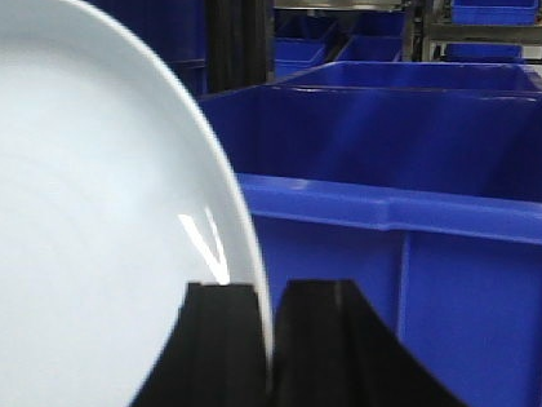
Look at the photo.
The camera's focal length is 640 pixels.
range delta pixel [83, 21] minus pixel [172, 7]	-881 millimetres.
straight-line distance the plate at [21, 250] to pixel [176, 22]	940 millimetres.
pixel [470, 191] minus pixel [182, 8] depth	-320 millimetres.
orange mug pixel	Not in the image.
